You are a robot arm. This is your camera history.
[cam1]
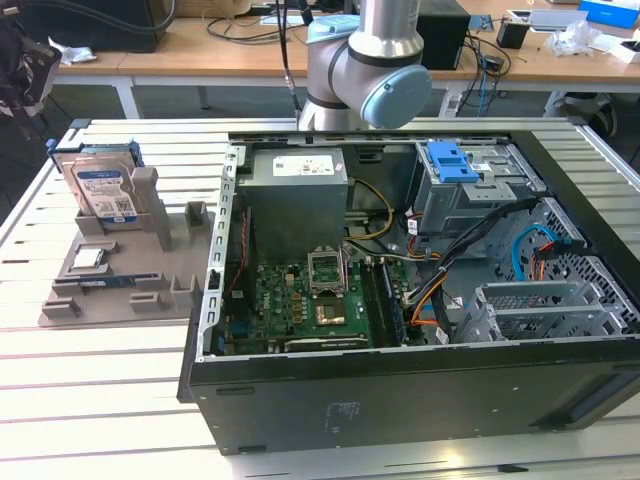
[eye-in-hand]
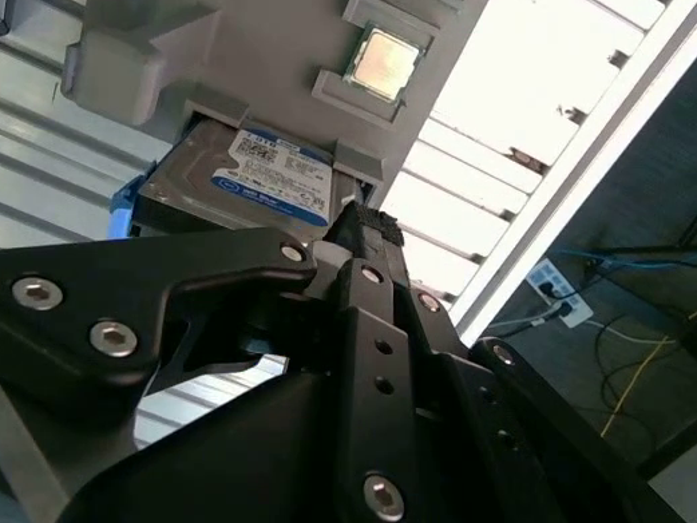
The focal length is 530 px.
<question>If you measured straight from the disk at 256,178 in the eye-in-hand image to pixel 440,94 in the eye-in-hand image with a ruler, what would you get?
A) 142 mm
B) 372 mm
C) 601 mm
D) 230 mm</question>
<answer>A)</answer>
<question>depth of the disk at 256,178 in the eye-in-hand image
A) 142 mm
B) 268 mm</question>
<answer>B)</answer>
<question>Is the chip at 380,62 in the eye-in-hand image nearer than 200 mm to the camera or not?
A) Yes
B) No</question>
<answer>B)</answer>
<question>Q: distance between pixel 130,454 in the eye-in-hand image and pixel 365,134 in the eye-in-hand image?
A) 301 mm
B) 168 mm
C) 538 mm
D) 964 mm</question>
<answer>A)</answer>
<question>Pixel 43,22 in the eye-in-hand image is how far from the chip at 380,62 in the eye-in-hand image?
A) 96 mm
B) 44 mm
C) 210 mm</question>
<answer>C)</answer>
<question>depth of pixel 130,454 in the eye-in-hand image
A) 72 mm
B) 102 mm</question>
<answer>A)</answer>
